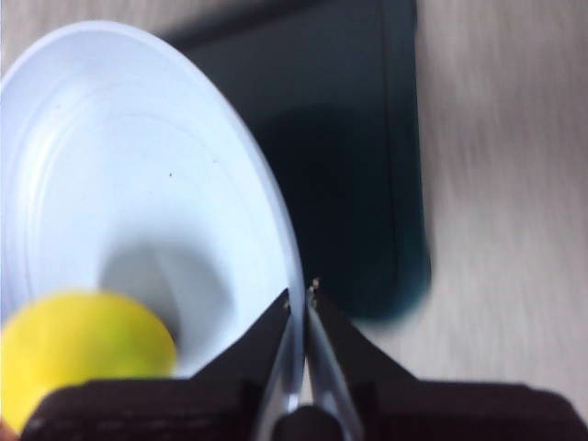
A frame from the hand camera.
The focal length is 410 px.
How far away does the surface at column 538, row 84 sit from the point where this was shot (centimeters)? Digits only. 16.1
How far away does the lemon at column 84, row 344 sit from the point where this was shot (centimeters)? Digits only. 15.9
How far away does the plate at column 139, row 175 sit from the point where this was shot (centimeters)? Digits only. 17.7
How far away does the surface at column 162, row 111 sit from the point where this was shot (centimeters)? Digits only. 16.0
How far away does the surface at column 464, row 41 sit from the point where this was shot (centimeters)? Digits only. 17.3
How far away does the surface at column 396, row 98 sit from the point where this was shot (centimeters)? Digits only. 18.1
